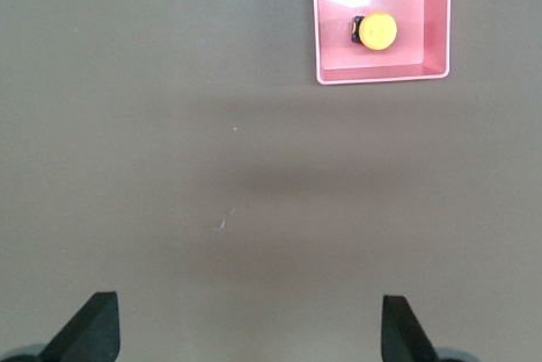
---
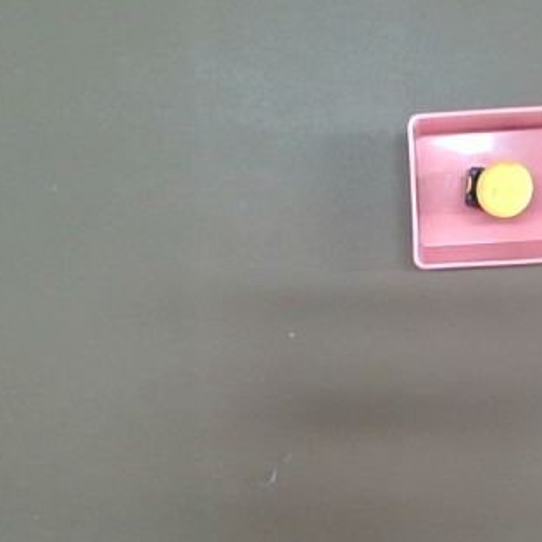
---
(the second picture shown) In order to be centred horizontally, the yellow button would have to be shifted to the left.
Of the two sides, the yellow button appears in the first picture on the right.
